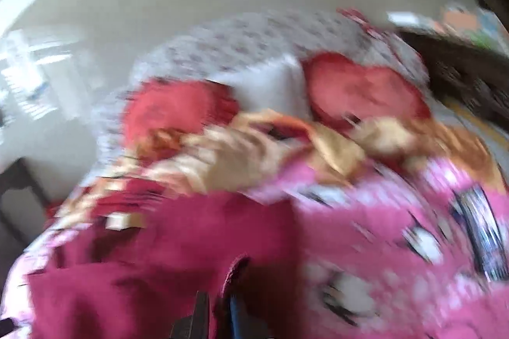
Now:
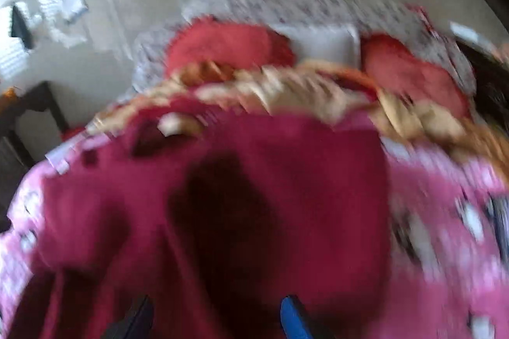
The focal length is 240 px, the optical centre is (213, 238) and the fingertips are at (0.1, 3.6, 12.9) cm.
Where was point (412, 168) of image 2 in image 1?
[350, 210]
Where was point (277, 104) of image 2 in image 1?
[210, 178]
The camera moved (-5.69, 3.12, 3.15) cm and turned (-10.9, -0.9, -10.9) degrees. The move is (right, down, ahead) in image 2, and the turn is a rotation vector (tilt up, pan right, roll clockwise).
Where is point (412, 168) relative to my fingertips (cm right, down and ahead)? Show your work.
Same point in image 1: (350, 210)
Lens distortion: too large to triangulate
Estimated depth ≈ 17.5 cm
Right of the camera ≈ 20.6 cm
Down from the camera ≈ -7.2 cm
From the fingertips = (right, down, depth) − fingertips = (20.6, -7.2, 17.5) − (0.1, 3.6, 12.9) = (20.5, -10.8, 4.6) cm
Is that point where the fingertips would close? no
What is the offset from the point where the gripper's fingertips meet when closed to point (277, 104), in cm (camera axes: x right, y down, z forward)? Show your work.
Same point in image 1: (210, 178)
Lens distortion: too large to triangulate
Estimated depth ≈ 24.7 cm
Right of the camera ≈ 7.6 cm
Down from the camera ≈ -15.9 cm
From the fingertips = (right, down, depth) − fingertips = (7.6, -15.9, 24.7) − (0.1, 3.6, 12.9) = (7.5, -19.5, 11.8) cm
Is that point where the fingertips would close? no
